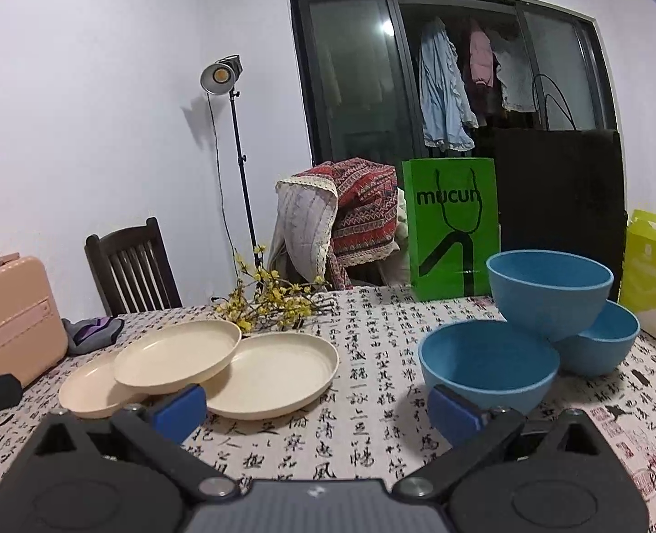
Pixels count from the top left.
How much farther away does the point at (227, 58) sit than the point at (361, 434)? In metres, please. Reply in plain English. My estimate is 1.27 metres.
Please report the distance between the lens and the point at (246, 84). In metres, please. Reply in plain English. Estimated at 1.78 metres.
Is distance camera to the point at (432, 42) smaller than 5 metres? Yep
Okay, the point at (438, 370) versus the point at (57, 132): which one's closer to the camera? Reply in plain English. The point at (438, 370) is in front.
